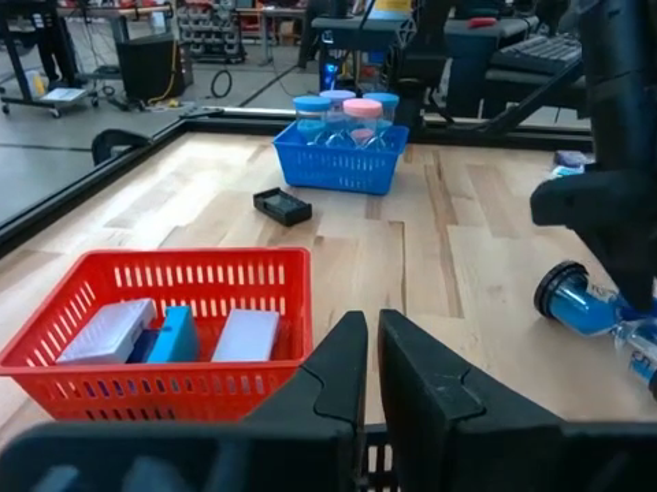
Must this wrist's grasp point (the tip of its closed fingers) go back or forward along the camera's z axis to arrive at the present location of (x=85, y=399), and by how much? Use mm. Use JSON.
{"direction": "forward", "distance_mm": 117}

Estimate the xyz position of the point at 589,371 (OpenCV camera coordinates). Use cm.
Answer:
(17.1, 8.2, 28.6)

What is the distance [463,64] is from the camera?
3.108ft

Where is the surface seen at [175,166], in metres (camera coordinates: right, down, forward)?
(-0.208, -0.109, 0.606)

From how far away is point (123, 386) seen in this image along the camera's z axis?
220 mm

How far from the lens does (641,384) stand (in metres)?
0.275

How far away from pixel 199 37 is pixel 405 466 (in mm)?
5537

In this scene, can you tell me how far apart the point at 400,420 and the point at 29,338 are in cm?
22.8

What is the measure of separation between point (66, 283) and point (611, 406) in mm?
338

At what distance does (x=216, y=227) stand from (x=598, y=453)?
44.1 cm

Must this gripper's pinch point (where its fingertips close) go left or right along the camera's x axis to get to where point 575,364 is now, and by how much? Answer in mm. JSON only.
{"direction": "right", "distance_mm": 153}

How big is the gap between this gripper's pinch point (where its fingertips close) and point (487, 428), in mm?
55

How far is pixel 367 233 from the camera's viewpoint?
445 mm

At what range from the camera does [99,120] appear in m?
3.732

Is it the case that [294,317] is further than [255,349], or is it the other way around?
[294,317]

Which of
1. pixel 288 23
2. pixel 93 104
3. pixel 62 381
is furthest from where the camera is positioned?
pixel 288 23

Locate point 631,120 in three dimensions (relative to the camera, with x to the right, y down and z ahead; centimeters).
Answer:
(18.0, -7.4, 26.0)

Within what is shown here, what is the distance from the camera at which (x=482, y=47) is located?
0.919 m

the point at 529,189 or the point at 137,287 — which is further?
the point at 529,189

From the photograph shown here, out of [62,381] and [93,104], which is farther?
[93,104]

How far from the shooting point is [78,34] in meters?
4.264

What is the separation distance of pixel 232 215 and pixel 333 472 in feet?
1.491

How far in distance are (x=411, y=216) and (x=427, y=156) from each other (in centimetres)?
20.1

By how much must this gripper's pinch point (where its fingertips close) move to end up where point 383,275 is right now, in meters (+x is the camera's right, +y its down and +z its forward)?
(0.037, 0.005, 0.272)

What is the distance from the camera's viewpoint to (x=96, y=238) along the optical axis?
16.93 inches

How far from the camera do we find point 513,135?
0.690 m

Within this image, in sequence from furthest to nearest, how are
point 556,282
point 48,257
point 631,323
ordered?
1. point 48,257
2. point 556,282
3. point 631,323
